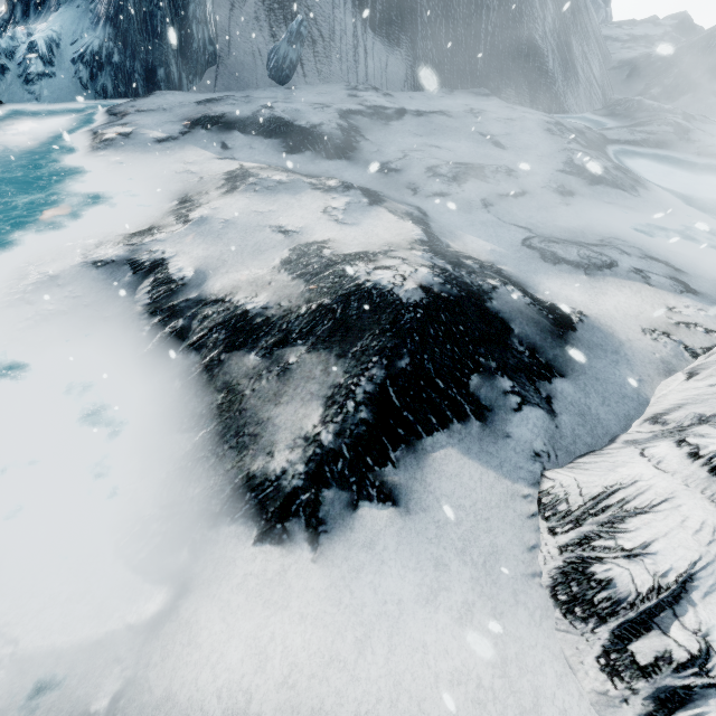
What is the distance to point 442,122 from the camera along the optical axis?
1212cm

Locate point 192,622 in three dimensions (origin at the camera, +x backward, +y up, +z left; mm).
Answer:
(-2484, -1836, 1145)

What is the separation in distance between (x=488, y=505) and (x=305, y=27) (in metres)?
18.2

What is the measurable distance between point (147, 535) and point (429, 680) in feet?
7.69

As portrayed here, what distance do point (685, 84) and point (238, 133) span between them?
25972 millimetres

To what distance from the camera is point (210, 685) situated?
2230 millimetres

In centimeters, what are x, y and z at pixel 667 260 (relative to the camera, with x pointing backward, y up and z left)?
(-671, 184, -580)

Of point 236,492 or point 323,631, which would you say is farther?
point 236,492

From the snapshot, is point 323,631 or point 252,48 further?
point 252,48

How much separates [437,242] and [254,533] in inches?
193

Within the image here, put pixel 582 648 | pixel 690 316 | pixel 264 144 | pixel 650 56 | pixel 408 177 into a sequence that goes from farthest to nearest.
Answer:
pixel 650 56 → pixel 264 144 → pixel 408 177 → pixel 690 316 → pixel 582 648

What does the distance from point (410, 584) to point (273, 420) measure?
1784 millimetres

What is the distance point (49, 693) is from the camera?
2.20 metres

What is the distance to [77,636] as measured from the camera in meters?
2.46

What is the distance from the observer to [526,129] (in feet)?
39.6

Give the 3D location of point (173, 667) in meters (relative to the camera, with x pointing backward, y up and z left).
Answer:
(-2.31, -2.00, 1.19)

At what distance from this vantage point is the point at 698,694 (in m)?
2.00

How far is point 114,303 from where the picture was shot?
15.4ft

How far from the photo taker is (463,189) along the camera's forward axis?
8.00m

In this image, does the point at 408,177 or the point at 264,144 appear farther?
the point at 264,144

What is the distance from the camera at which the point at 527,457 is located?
132 inches

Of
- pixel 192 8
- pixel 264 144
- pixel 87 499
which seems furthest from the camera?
pixel 192 8

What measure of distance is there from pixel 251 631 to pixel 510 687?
1743 millimetres
